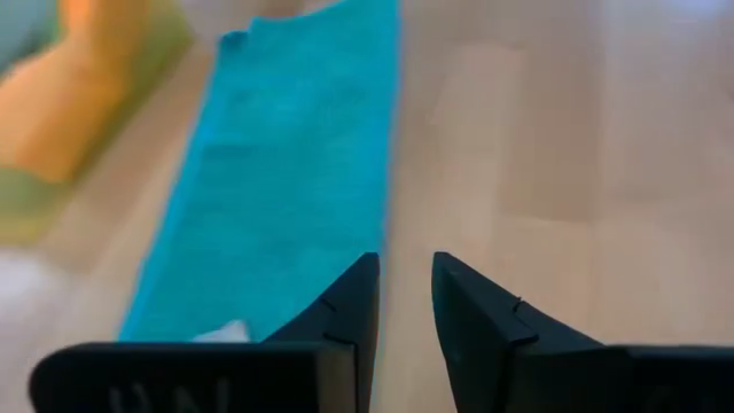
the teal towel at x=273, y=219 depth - 0.219 m.
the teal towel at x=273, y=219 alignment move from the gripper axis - Left 0.068 m / down 0.025 m.
